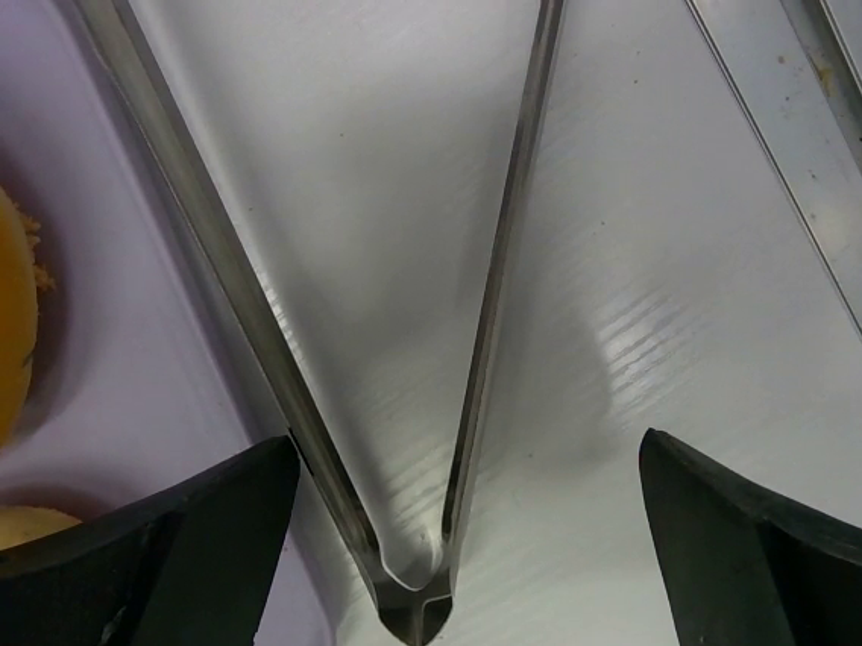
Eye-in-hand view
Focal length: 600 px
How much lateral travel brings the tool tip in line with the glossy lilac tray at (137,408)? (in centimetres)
Left 9.1 centimetres
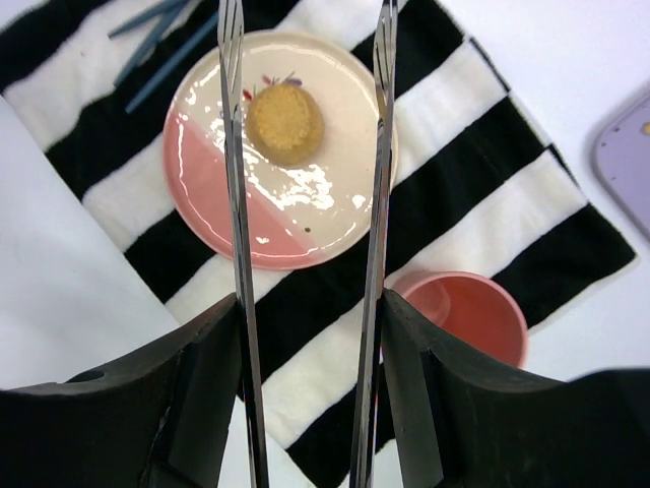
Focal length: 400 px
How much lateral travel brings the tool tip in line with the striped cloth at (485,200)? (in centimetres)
Right 14.9 centimetres
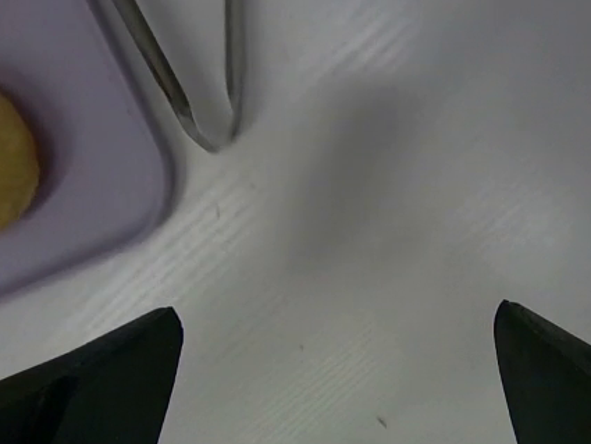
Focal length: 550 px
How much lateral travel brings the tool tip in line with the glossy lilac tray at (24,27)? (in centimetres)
Left 12.8 centimetres
